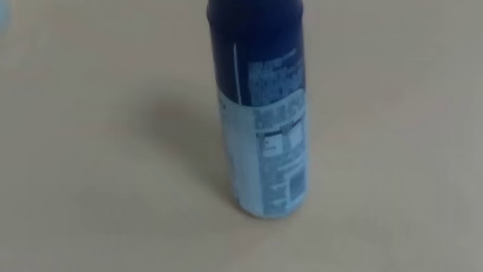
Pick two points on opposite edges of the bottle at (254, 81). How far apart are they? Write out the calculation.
True span ≈ 4.6 cm
Endpoints: (216, 82), (304, 80)
Span in pixels = √((304 - 216)² + (82 - 80)²) = 88 px
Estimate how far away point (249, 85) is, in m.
0.363
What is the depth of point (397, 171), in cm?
47.8
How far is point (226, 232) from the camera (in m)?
0.454
